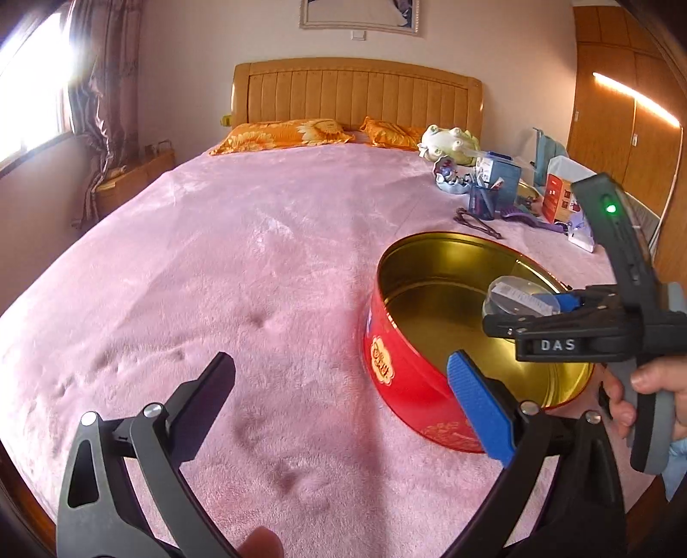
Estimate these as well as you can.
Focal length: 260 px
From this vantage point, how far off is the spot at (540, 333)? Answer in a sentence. In camera coordinates, the spot at (540, 333) has a depth of 116 mm.
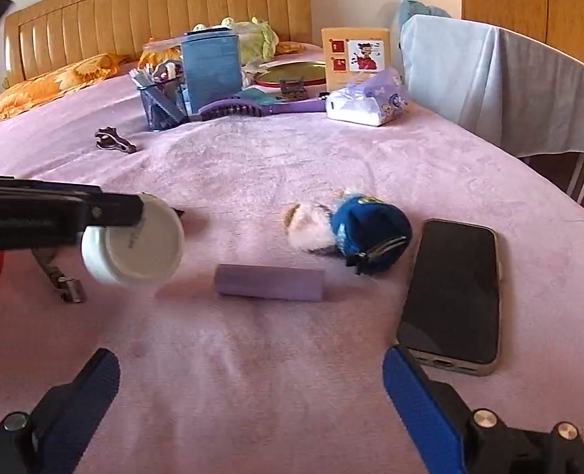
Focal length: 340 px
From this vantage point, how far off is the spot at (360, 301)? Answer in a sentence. In camera coordinates, the spot at (360, 301) has a depth of 222 mm.
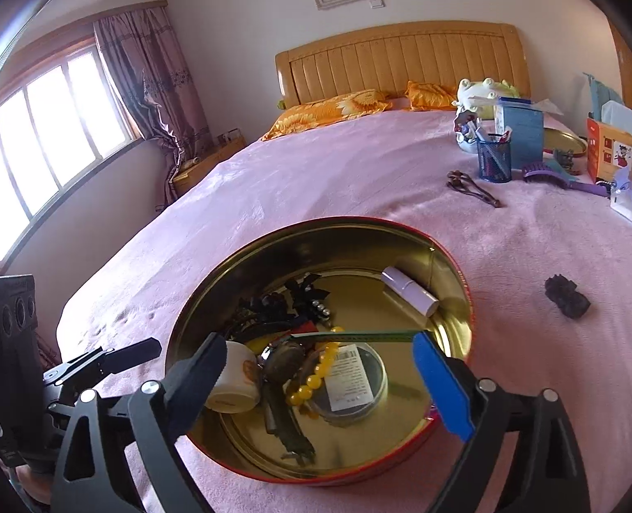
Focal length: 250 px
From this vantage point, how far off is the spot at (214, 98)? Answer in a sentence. In camera coordinates, the spot at (214, 98) has a depth of 1964 mm.
